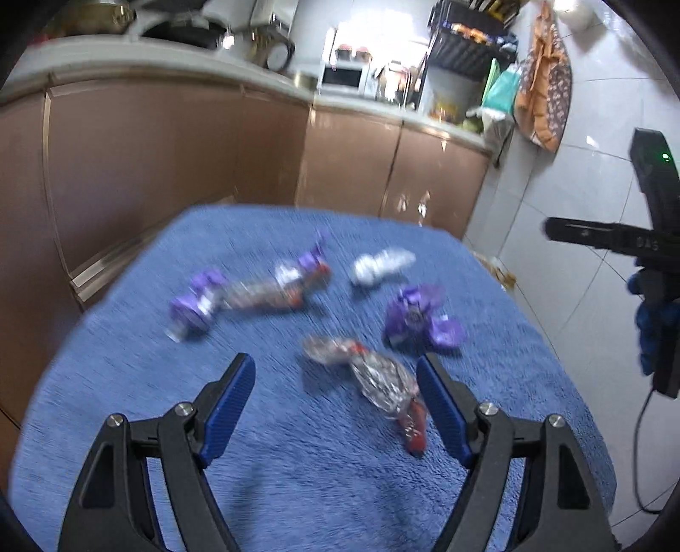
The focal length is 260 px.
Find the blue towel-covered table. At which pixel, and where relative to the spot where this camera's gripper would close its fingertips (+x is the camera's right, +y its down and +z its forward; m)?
(298,476), offset (-0.024, 0.085, 0.000)

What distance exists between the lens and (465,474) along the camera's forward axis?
138 millimetres

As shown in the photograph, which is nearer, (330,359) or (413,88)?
(330,359)

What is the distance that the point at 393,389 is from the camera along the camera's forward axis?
6.24 inches

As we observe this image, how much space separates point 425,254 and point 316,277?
26.0cm

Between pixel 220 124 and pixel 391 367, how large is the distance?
672 mm

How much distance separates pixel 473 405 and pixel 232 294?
0.22 m

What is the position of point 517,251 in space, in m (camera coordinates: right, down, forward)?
(0.760, -0.145, 0.898)

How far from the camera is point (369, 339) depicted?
0.813 feet

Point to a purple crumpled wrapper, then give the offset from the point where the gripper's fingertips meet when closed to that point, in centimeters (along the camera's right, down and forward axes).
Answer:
[419, 319], offset (7.7, -0.4, 10.3)

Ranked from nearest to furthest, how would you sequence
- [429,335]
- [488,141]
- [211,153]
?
[429,335] → [211,153] → [488,141]

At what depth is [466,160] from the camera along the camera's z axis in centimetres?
102.6

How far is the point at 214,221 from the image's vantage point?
40.3cm

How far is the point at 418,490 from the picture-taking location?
129 mm

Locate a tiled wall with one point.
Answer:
[574, 212]

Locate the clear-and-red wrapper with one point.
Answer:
(378, 378)

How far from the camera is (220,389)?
0.270 feet

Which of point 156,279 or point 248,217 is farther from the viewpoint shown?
point 248,217

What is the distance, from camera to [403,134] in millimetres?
1037

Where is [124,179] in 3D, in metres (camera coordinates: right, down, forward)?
(-0.374, -0.187, 0.318)

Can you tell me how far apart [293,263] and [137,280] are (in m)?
0.20
